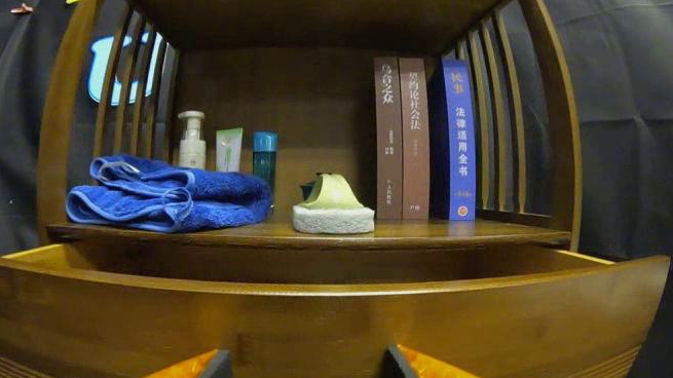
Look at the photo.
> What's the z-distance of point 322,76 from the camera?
Around 24.4 inches.
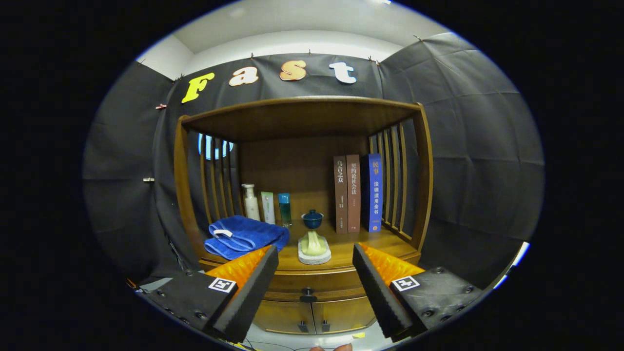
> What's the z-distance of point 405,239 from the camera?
Around 14.1 inches.
